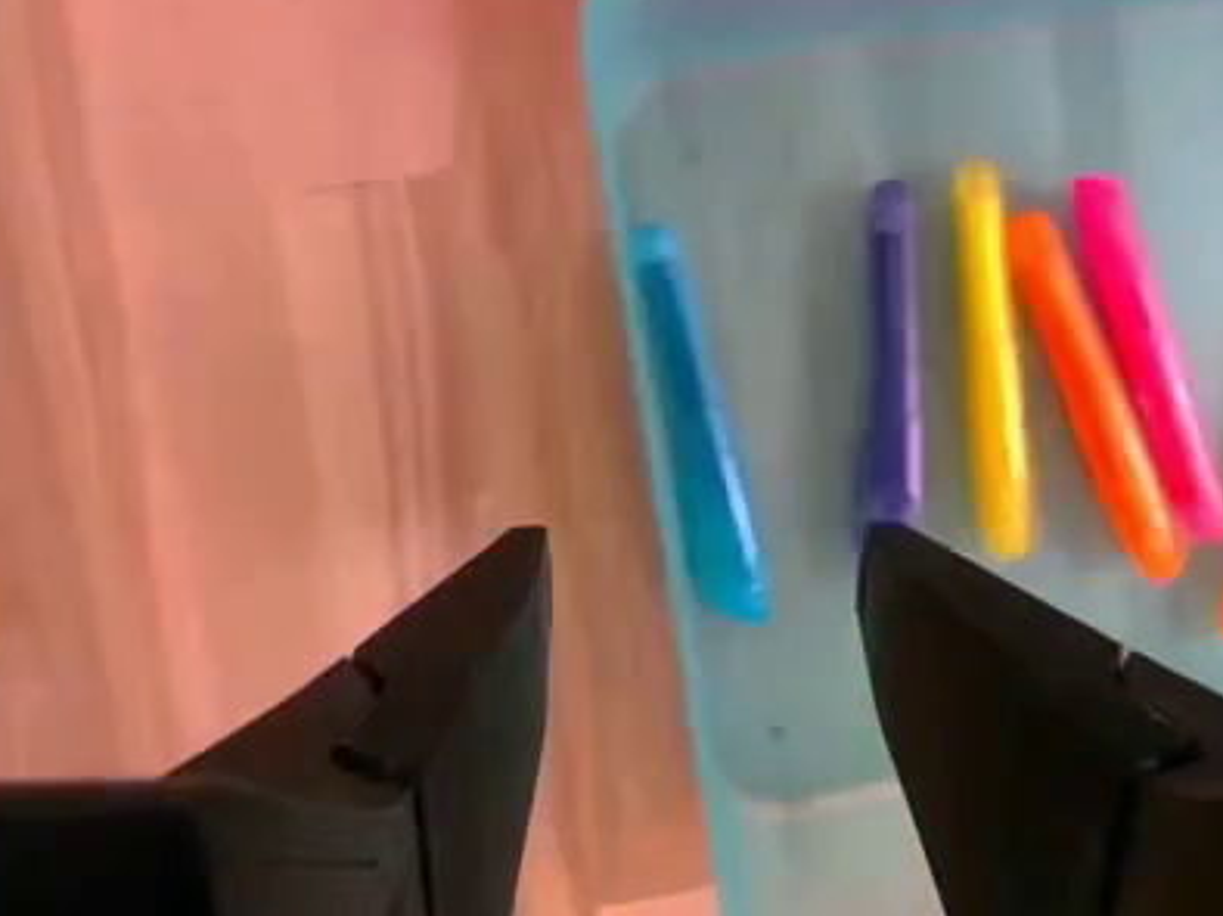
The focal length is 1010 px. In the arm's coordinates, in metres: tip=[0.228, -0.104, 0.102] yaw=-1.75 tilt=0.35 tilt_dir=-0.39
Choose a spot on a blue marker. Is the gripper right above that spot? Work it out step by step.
Blue marker: pixel (715, 516)
Going straight down, the gripper lands at: (632, 464)
Gap right in the picture ≈ 0.017 m
Gap up in the picture ≈ -0.011 m
Picture right, in the arm's axes = (cos(yaw), sin(yaw)) = (cos(-1.75), sin(-1.75)) = (-0.178, -0.984)
Picture up, in the arm's axes = (-sin(yaw), cos(yaw)) = (0.984, -0.178)
Move = gap right × picture right + gap up × picture up = 0.017 × (-0.178, -0.984) + (-0.011) × (0.984, -0.178) = (-0.014, -0.015) m
Target = tip + move = (0.228, -0.104) + (-0.014, -0.015) = (0.214, -0.119) m
Distance to move = √((-0.014)² + (-0.015)²) = 0.021 m
Lined up (within 0.02 m)? 0.021 ≥ 0.02, so no
